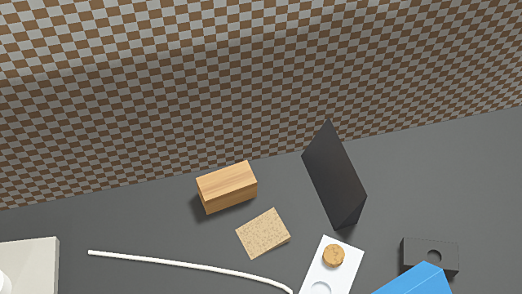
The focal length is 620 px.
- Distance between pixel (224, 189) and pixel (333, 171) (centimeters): 13
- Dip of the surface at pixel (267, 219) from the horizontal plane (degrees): 14
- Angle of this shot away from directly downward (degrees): 30
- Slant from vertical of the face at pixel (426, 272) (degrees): 39
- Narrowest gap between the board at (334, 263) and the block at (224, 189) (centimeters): 9
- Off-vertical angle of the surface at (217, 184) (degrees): 90
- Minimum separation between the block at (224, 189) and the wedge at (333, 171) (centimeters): 7
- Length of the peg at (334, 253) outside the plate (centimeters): 1
